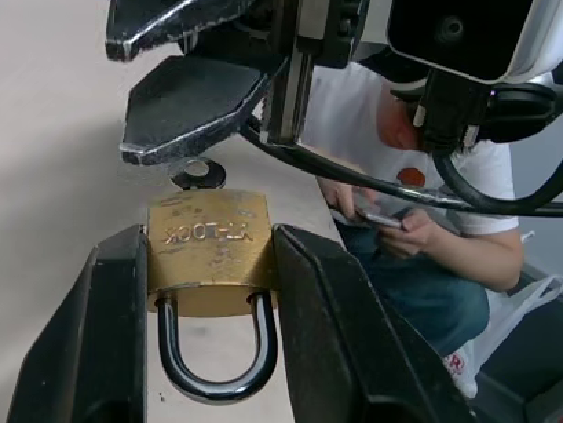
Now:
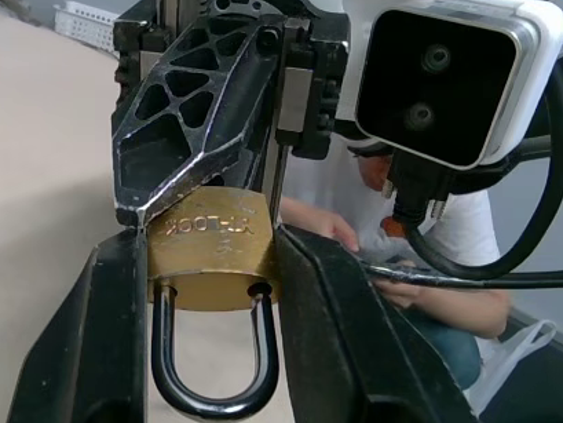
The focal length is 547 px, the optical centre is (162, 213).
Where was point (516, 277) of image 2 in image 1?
[553, 208]
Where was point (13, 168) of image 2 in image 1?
[42, 97]
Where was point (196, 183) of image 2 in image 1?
moved
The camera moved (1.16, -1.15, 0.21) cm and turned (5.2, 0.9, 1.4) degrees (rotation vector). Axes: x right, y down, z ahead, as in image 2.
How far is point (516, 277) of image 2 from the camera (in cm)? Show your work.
Same point in image 1: (553, 208)
Lens distortion: too large to triangulate
Depth by eye ≈ 21.4 cm
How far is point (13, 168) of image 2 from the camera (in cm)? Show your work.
Same point in image 1: (42, 97)
Lens distortion: small
Without the rotation = (42, 97) rotated by (-5.2, -0.9, -1.4) degrees = (33, 151)
Shift in x = 33 − 13 = 20 px
Pixels from centre = 33 − 162 = -129 px
Depth = (focal length × move right − pixels from centre × move ahead) / shift = (547 × 1.16 − (-129) × 0.21) / 20 = (634.52 − (-27.09)) / 20 = 661.61 / 20 = 33.1 cm
